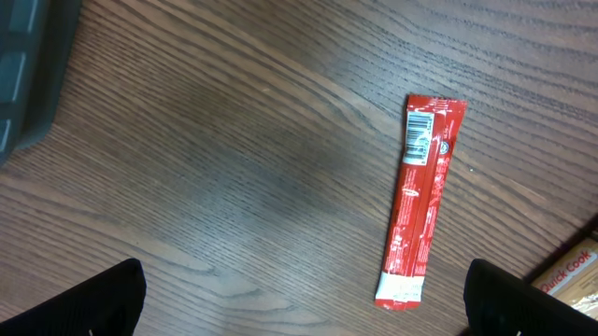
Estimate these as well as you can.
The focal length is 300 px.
**Must the end effector translate rightward to align with the slim red sachet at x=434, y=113? Yes or no?**
yes

**What is the depth gap between the gripper fingertips and the slim red sachet, along the approach direction only? Roughly is fine. Reply in plain English.**
About 113 millimeters.

